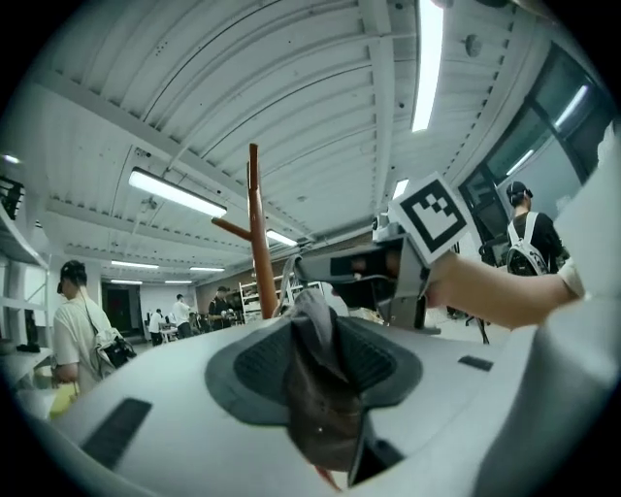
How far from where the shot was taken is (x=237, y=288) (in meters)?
4.489

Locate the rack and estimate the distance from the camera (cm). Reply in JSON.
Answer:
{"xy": [254, 233], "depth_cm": 26.0}

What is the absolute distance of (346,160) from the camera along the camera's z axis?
5.819ft

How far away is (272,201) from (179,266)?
3.478 metres

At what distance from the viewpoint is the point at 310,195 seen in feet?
7.870

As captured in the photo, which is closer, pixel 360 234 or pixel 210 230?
pixel 210 230

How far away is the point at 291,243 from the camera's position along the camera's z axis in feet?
10.849

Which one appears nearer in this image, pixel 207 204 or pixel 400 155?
pixel 207 204

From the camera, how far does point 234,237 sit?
311.0 cm

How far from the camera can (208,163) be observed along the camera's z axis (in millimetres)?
1233

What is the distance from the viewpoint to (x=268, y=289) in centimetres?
23.6

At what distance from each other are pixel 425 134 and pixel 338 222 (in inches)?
109.65

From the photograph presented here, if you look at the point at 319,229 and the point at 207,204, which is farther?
the point at 319,229

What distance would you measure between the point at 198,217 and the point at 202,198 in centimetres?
102.2

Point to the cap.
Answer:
(320, 388)

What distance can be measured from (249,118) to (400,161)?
2.217 m

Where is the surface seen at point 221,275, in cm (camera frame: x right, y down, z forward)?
(-300.0, 87.0, 445.3)

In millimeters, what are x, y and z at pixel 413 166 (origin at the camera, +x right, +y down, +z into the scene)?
(1848, -1490, 2085)

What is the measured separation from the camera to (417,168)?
2137 millimetres
